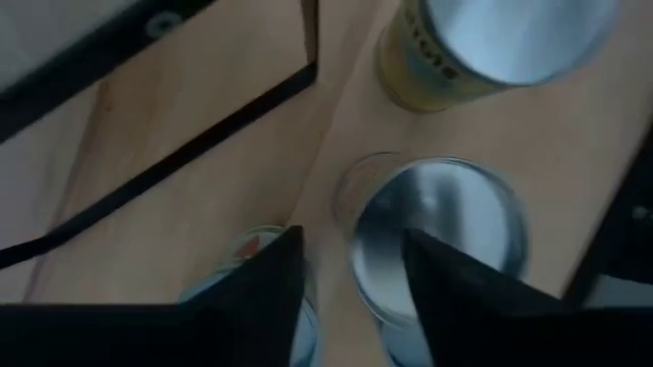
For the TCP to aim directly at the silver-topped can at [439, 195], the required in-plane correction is 2.9 cm right and 1.3 cm up.
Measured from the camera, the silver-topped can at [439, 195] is 11.7 cm away.
